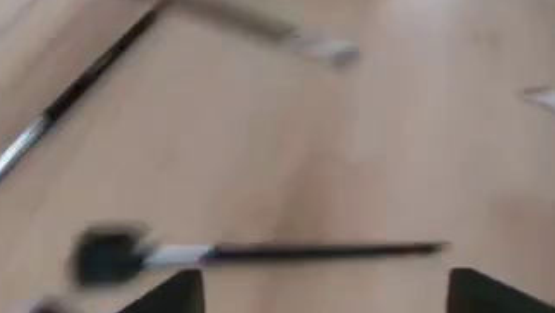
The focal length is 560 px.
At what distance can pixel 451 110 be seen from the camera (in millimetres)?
306

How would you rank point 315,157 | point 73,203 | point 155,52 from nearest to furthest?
point 73,203
point 315,157
point 155,52

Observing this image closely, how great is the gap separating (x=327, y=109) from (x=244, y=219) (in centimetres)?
8.2

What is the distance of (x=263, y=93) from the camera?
28.7 cm

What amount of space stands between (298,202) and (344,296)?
0.048 m

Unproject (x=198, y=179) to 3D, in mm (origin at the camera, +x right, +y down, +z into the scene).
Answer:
(-35, 10, 245)

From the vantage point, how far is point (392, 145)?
0.920 ft

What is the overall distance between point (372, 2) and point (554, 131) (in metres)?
0.134

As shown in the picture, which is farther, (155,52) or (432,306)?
(155,52)

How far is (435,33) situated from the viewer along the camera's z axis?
0.350 metres

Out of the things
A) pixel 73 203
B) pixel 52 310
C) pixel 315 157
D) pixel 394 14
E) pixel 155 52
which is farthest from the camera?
pixel 394 14

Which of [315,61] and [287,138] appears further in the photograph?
[315,61]

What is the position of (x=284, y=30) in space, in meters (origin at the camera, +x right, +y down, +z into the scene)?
(0.004, -0.071, 0.323)

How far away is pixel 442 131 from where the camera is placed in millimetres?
294

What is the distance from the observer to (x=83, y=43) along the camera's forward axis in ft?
0.938

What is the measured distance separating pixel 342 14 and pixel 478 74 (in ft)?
0.289

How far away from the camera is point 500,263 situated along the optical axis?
0.807ft

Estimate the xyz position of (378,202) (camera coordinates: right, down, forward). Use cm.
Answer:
(4.7, 2.1, 25.6)

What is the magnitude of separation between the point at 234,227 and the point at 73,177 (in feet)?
0.232

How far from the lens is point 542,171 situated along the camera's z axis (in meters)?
0.290

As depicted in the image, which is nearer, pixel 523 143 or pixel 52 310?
pixel 52 310

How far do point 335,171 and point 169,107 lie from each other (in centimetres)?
8.5

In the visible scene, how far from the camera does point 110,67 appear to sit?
278 mm
